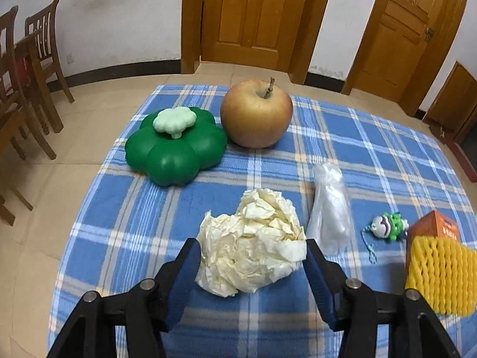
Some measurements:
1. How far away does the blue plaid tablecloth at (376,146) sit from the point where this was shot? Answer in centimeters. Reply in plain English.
The estimated depth of the blue plaid tablecloth at (376,146) from the camera is 25.4 cm.
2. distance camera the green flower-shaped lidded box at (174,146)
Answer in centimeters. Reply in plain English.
The green flower-shaped lidded box at (174,146) sits 16.3 cm from the camera.
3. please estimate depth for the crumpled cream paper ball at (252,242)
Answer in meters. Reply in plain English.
The crumpled cream paper ball at (252,242) is at a depth of 0.109 m.
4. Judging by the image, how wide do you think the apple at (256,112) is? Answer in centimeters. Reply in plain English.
The real-world width of the apple at (256,112) is close to 6.7 cm.
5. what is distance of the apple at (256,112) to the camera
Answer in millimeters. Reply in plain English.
The camera sees the apple at (256,112) at a depth of 171 mm.
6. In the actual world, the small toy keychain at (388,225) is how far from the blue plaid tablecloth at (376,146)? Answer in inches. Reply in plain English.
distance from the small toy keychain at (388,225) to the blue plaid tablecloth at (376,146) is roughly 5.6 in
